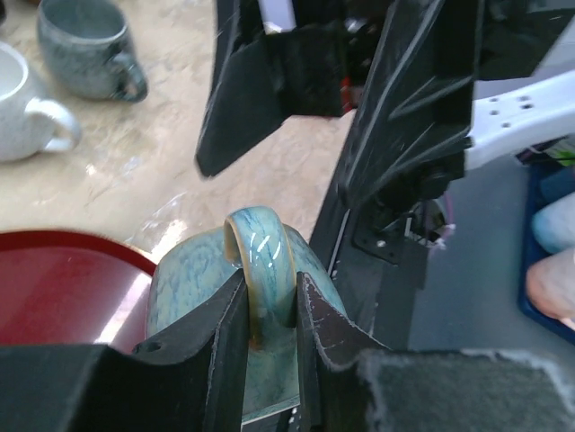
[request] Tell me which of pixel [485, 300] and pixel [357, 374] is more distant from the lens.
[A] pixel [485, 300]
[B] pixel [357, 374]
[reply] A
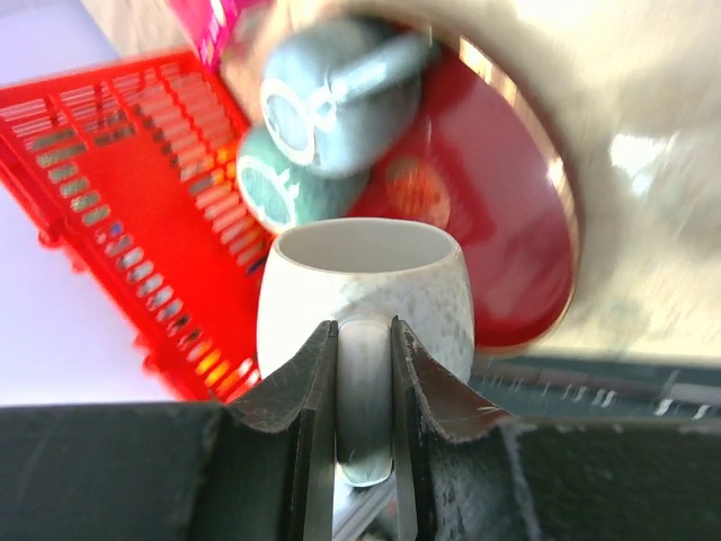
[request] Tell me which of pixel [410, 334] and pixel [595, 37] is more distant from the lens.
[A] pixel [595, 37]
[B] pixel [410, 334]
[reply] A
